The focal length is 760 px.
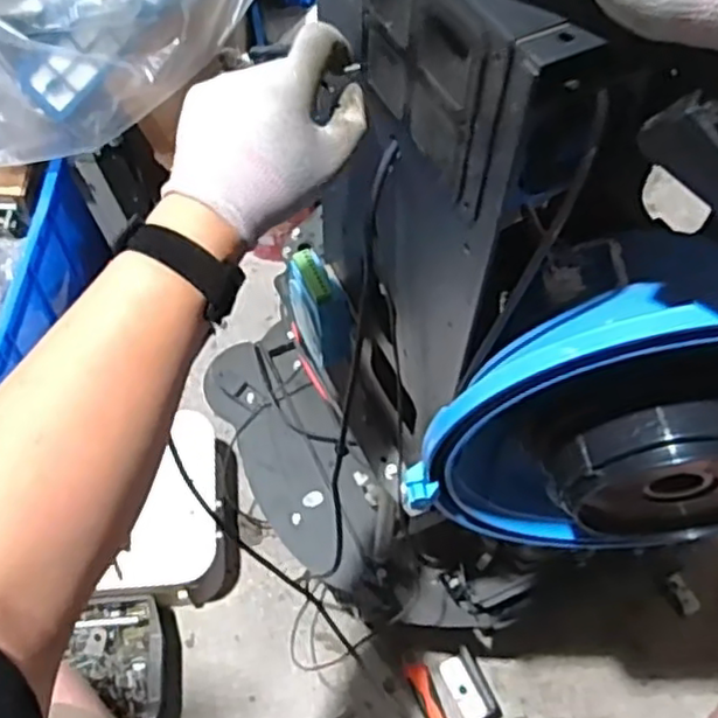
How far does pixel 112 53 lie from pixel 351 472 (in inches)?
26.80

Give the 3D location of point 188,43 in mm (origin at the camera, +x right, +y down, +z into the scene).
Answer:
(-250, -465, 1056)

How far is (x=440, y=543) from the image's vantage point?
0.943m

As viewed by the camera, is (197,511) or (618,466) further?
(197,511)

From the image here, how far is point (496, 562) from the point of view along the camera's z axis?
37.91 inches

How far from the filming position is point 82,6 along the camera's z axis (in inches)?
37.19

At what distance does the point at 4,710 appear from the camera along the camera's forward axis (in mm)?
285

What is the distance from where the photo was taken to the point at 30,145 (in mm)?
1040

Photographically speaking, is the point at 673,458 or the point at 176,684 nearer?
the point at 673,458

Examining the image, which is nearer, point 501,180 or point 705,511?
point 501,180

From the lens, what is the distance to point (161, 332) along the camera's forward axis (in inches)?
15.23

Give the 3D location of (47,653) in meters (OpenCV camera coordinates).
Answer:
(-0.139, 0.130, 0.341)

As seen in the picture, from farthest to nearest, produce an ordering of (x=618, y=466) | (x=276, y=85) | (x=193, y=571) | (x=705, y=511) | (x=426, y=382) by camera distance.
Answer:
(x=193, y=571), (x=426, y=382), (x=705, y=511), (x=618, y=466), (x=276, y=85)

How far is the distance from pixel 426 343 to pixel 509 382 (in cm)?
11.2

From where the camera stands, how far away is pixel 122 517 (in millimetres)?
379

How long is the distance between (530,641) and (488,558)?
24.0 centimetres

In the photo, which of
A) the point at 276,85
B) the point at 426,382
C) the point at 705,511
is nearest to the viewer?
the point at 276,85

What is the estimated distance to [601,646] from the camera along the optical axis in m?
1.120

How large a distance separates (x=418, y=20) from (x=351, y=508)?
692mm

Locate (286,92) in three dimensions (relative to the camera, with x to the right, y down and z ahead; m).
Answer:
(-0.041, -0.151, 0.415)

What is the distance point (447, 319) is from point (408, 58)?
17.1cm

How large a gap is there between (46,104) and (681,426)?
35.26 inches

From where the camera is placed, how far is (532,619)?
3.750 feet
